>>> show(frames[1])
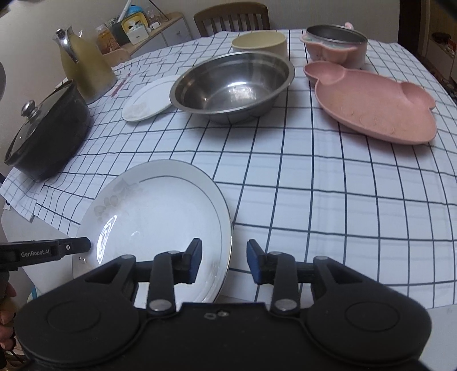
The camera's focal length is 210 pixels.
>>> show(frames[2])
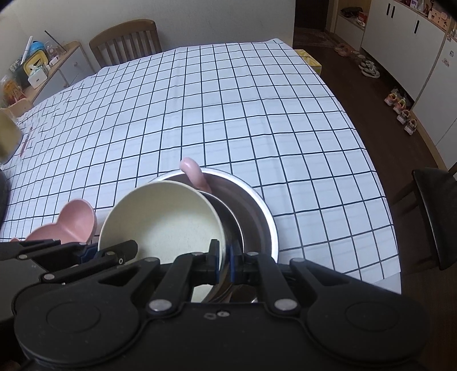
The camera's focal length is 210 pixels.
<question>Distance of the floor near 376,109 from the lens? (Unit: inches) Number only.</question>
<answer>52.4</answer>
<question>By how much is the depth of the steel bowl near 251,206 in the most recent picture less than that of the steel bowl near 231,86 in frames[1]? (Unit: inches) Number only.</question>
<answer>4.4</answer>
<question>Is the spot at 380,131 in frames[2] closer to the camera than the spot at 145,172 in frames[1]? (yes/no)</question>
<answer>no</answer>
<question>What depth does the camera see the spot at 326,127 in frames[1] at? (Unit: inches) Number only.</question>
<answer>9.9</answer>
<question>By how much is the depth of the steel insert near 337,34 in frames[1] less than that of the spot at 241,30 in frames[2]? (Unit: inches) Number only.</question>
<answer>26.1</answer>
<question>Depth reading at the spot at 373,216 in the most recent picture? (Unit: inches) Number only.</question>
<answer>10.1</answer>
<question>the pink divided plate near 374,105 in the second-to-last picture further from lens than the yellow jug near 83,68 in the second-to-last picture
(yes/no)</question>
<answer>no</answer>
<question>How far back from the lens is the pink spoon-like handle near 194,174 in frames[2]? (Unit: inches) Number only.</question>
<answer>8.6</answer>
